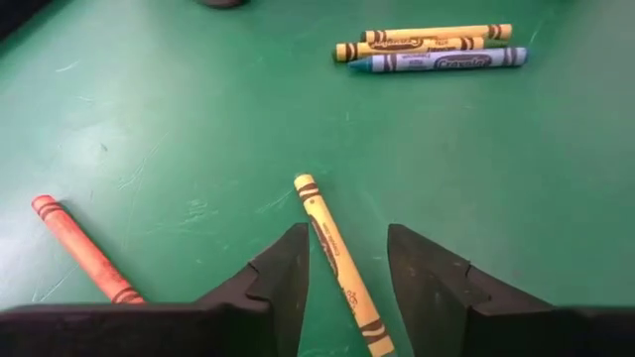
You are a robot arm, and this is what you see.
If the yellow wax crayon @ <351, 51> were picked up and set down at the red-orange crayon @ <93, 262>, it would have traveled across the image to the left.
In image terms, the vertical direction the yellow wax crayon @ <351, 51> must move to reach the red-orange crayon @ <93, 262> is down.
